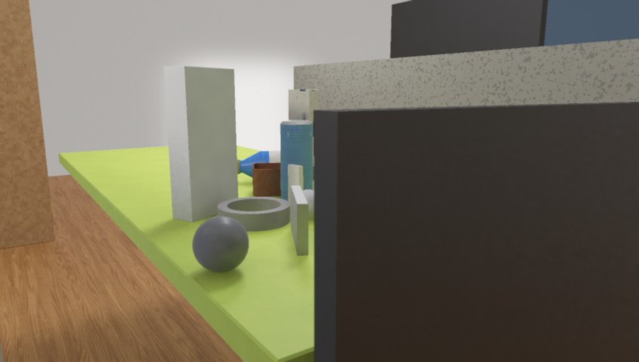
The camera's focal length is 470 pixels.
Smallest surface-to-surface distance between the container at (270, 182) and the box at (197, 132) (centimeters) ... 7.6
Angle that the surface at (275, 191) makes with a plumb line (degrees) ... 0
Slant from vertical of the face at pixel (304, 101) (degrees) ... 0
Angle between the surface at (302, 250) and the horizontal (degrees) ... 90
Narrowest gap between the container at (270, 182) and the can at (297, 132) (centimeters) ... 1.9
